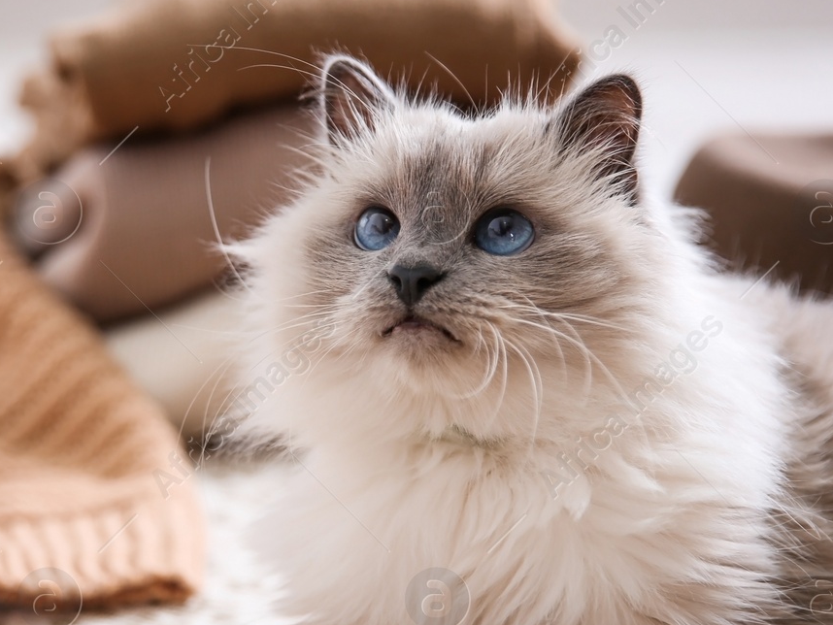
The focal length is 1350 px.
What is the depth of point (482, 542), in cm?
47.5
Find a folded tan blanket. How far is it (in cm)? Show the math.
Pixel: (280, 46)
Opposite edges: (23, 82), (554, 13)
Span in the image = √((554 - 23)² + (82 - 13)²) = 535 px
True span ≈ 31.0 cm
Depth = focal length × true span / span in the image = 1350 × 31.0 / 535 = 78.2 cm
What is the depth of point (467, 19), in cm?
77.7
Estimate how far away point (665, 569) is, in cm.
46.3
